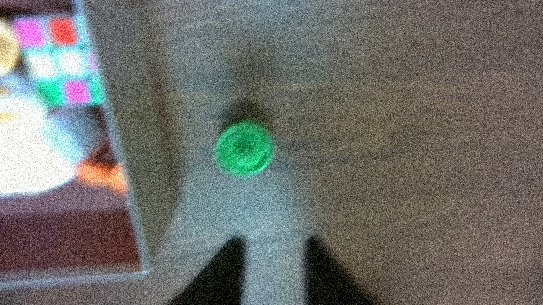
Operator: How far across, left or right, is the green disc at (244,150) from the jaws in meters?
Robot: For the fingers to line up with the green disc at (244,150), the hand should shift 0.023 meters left.
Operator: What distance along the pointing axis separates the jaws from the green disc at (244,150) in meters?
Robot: Along the gripper's pointing direction, the green disc at (244,150) lies ahead of the fingertips by 0.153 meters.
